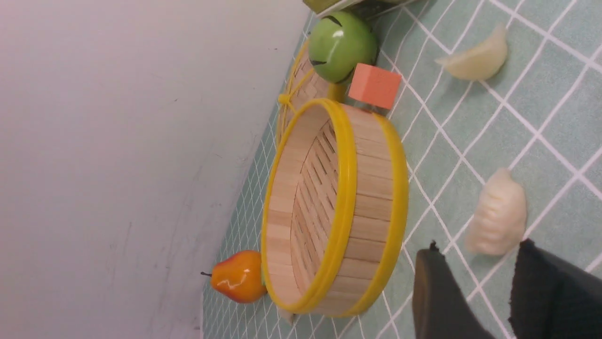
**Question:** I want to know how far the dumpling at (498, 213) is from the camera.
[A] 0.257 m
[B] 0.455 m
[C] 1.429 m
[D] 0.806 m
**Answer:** A

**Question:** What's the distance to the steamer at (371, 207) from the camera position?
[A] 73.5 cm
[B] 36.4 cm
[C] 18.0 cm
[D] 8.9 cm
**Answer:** B

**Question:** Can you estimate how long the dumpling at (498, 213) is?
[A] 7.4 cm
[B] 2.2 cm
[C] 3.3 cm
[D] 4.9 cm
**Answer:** D

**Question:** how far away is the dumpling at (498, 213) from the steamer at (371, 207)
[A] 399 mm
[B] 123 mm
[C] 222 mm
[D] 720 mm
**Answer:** B

